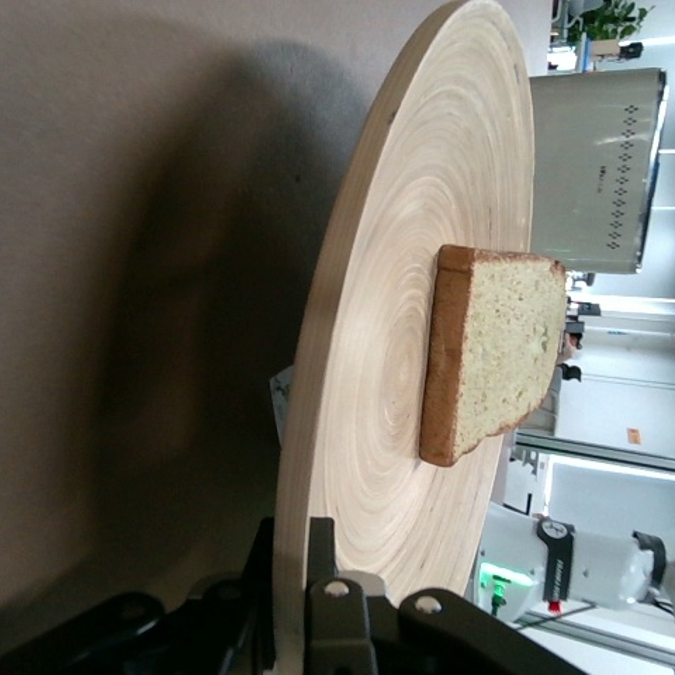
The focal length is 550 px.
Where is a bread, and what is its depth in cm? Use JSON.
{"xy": [498, 310], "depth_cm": 27.3}
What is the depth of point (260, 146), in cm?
18.4
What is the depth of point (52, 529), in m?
0.120
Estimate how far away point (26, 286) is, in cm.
10.9
